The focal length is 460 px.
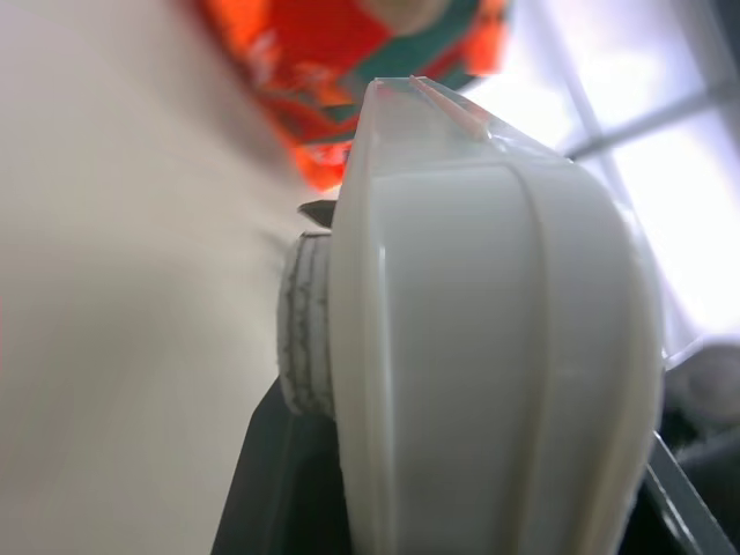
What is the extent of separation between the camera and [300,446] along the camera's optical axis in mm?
60

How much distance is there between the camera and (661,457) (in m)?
0.063

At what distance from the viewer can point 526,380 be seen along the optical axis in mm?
52

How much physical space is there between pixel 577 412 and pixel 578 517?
0.050 feet

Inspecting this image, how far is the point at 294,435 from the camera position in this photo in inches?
2.41

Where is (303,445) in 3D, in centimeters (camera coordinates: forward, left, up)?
(6.0, 0.9, -2.2)

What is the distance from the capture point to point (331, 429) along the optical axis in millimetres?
61

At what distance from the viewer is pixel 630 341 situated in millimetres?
52

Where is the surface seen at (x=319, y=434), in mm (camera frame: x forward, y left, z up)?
(61, 7, -21)

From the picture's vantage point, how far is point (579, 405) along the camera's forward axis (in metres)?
0.052

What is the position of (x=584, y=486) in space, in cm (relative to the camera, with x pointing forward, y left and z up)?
(5.5, -2.6, -2.5)

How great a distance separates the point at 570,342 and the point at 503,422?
1.2 cm

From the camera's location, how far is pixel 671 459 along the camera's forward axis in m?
0.063

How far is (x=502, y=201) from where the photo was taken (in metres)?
0.057

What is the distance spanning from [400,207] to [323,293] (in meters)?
0.014

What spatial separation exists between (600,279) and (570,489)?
0.026 m
